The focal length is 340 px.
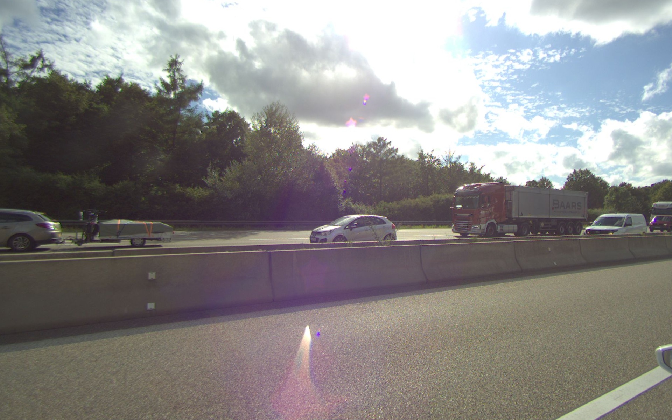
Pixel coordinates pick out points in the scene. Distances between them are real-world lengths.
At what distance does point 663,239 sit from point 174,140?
138 feet

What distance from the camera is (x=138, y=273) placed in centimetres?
489

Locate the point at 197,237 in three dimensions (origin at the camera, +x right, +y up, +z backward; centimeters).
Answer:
(-735, -124, -1801)

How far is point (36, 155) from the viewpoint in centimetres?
3383

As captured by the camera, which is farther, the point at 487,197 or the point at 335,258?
the point at 487,197

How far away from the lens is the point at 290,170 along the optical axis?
35552mm

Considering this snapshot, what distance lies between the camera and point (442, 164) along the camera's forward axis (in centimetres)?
7351

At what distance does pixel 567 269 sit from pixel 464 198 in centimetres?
1784

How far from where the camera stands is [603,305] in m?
5.79

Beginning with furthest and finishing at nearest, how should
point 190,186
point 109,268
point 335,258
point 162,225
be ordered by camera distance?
point 190,186 → point 162,225 → point 335,258 → point 109,268

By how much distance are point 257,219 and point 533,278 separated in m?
24.5

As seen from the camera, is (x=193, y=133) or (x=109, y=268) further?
(x=193, y=133)

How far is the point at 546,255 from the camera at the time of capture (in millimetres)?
10239

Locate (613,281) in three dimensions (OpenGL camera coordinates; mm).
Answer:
(6275, -1525, -7875)

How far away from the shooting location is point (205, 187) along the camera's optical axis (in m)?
32.9

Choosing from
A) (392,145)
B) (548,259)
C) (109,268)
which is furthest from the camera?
(392,145)

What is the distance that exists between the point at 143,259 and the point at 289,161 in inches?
1310

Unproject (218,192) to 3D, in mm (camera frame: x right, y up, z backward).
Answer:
(-11959, 1945, -34238)

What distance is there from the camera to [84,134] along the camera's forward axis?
36.2 meters

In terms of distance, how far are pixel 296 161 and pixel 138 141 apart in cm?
1683

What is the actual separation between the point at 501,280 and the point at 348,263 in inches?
143

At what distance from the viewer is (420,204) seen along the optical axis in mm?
46543
